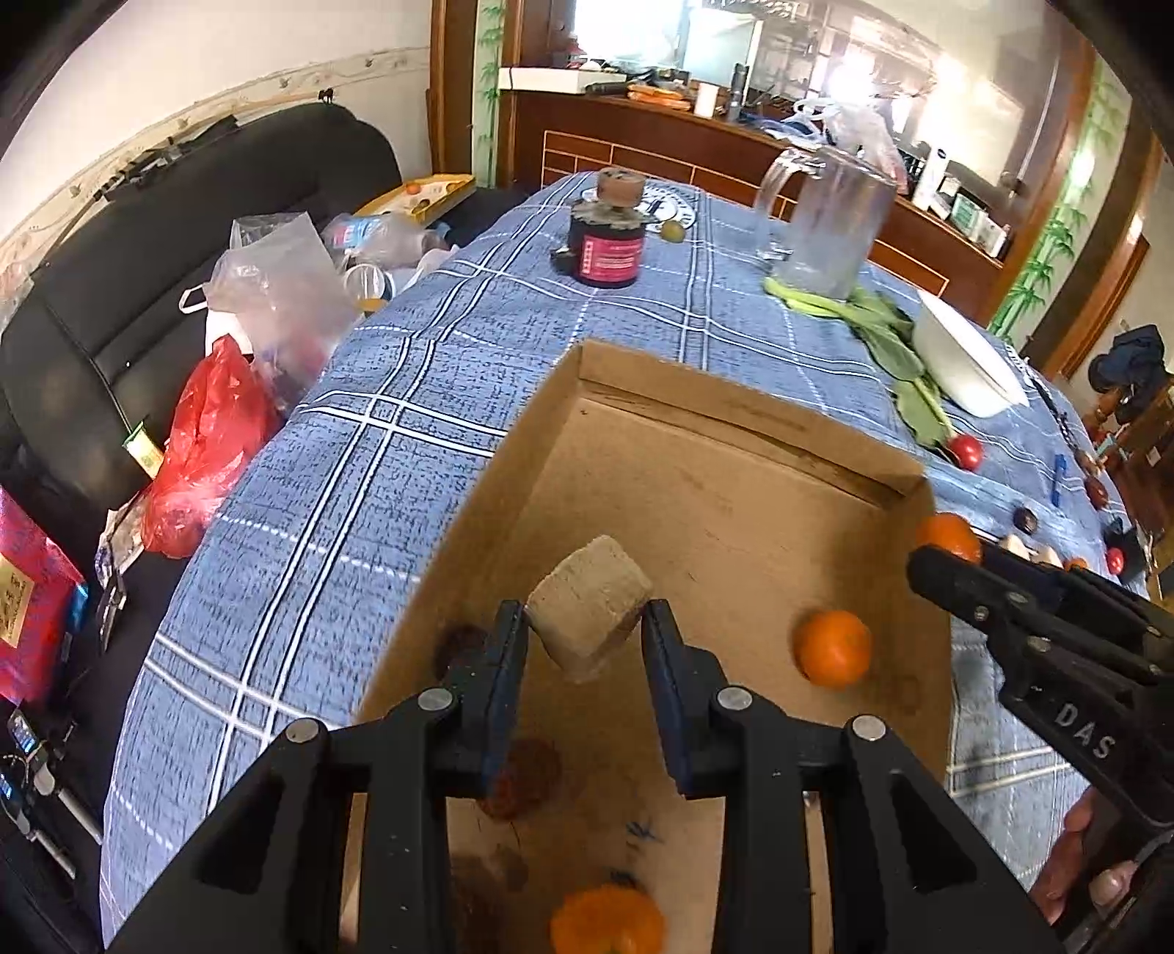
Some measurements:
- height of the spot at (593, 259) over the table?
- around 1.8 centimetres
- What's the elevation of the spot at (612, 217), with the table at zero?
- around 4.9 centimetres
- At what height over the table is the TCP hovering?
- around 4.5 centimetres
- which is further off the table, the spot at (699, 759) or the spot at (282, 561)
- the spot at (699, 759)
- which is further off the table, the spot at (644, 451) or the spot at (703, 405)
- the spot at (703, 405)
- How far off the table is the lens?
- around 17.3 centimetres
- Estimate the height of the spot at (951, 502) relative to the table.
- around 1.5 centimetres
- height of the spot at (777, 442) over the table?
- around 1.8 centimetres
